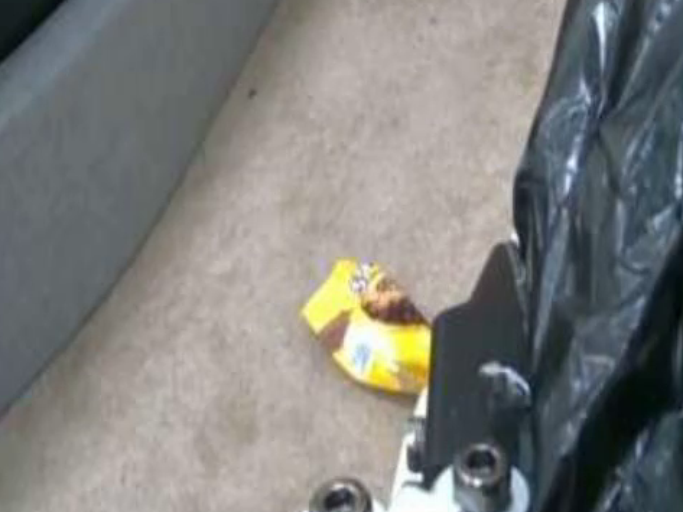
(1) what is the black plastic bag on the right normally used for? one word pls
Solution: Trash
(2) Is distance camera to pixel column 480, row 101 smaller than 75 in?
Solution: Yes
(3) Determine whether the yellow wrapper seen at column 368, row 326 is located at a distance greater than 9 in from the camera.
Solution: Yes
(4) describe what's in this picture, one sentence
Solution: A crumpled yellow and brown wrapper lies on a beige floor between a grey panel and black plastic, with part of the gripper hardware showing at the bottom.
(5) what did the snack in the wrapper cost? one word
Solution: Unknown
